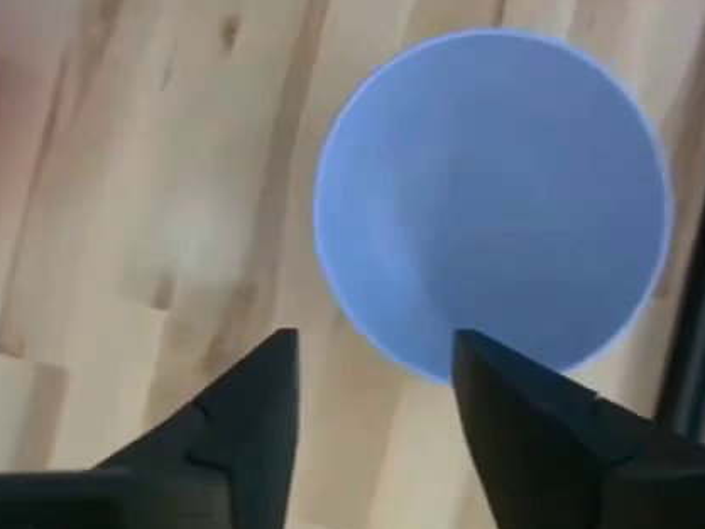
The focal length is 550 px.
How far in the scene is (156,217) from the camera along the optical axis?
29.5cm

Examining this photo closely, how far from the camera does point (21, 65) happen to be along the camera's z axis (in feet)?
0.946

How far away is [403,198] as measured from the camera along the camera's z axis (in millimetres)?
292

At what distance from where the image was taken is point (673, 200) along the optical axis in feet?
1.027

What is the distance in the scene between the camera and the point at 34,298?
291 millimetres

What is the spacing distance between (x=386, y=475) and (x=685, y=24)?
304 mm

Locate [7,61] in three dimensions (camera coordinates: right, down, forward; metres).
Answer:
(-0.186, -0.109, 0.288)

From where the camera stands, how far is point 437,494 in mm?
306

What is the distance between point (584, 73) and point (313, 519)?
260 millimetres

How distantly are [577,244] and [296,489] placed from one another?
195 mm

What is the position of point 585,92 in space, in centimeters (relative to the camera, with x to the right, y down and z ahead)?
(10.1, -7.5, 23.9)

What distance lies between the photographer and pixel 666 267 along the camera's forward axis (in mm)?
312

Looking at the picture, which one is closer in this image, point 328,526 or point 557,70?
point 557,70

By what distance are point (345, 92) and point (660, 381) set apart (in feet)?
0.782

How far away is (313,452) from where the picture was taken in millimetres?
302

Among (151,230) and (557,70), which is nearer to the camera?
(557,70)

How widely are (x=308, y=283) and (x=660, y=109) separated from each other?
0.724ft

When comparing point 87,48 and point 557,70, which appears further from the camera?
point 87,48

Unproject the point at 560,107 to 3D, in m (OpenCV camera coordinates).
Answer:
(0.094, -0.072, 0.251)

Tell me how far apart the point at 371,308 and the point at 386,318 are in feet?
0.035

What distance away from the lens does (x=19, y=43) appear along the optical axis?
288mm
